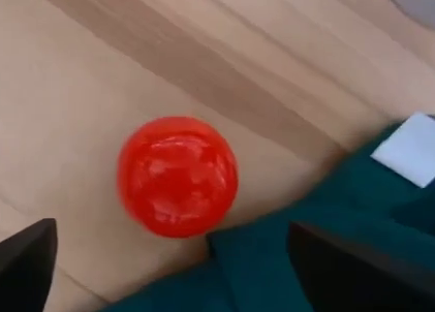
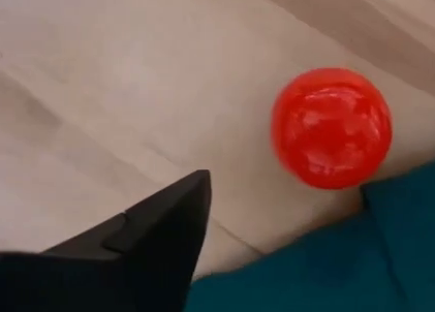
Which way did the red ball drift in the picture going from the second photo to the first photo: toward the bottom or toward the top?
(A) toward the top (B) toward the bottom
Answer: B
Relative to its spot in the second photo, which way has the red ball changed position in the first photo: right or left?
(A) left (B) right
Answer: A
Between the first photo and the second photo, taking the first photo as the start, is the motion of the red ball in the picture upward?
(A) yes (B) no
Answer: A
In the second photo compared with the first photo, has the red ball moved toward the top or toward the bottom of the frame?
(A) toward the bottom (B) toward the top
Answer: B
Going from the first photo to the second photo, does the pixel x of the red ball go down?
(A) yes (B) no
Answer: B
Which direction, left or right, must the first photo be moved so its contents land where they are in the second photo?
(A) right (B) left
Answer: A
